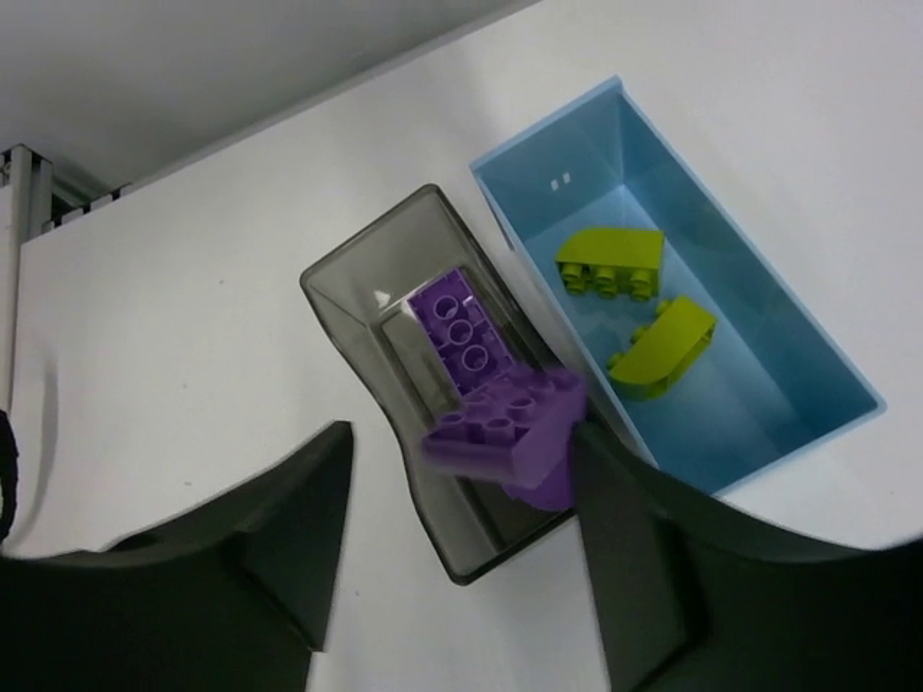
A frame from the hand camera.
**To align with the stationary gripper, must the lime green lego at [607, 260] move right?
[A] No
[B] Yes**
A

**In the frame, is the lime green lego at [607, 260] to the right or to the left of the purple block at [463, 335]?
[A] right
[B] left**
A

